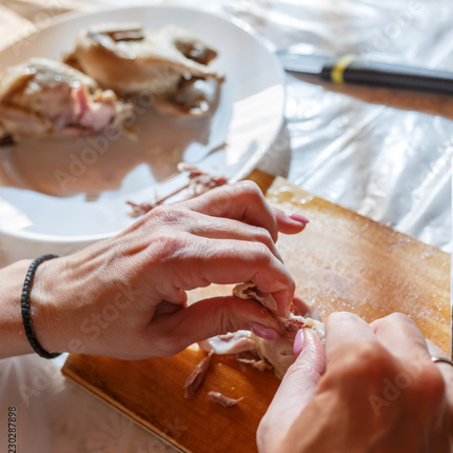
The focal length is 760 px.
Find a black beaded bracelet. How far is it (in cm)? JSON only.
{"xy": [26, 307], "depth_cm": 43.3}
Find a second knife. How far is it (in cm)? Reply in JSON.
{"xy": [383, 74], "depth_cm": 63.6}
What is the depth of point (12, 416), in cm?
45.5
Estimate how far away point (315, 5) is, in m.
0.75
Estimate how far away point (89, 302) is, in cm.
41.6
